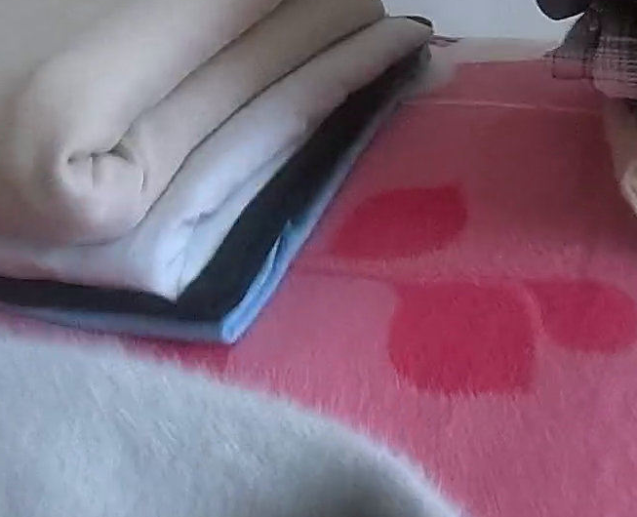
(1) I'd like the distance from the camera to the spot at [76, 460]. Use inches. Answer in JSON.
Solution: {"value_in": 5.8}
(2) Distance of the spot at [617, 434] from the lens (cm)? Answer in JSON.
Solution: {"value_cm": 15.2}
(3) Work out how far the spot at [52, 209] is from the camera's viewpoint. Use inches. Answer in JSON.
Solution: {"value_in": 7.3}
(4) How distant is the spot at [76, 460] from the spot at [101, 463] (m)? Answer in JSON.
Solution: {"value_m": 0.007}
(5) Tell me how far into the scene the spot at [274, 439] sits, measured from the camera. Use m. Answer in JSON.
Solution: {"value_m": 0.140}
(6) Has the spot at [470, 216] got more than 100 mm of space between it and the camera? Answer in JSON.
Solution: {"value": true}
